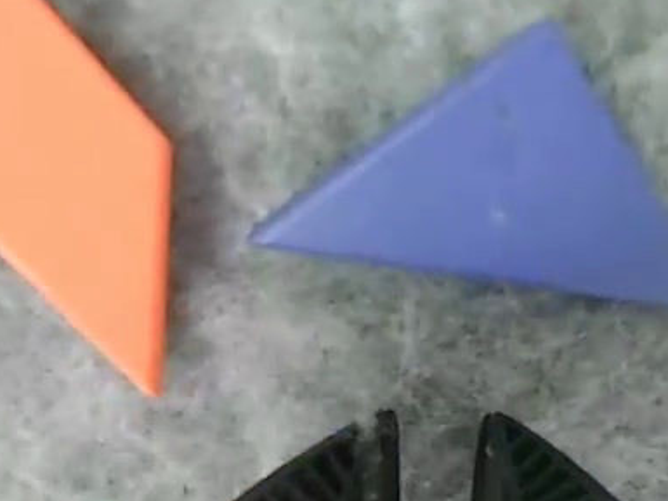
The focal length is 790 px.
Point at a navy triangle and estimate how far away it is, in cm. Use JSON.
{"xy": [512, 186], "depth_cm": 10.1}
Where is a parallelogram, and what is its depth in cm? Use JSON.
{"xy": [37, 158], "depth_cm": 9.8}
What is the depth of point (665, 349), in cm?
12.3
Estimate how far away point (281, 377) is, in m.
0.119
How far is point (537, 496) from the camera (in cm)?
10.5
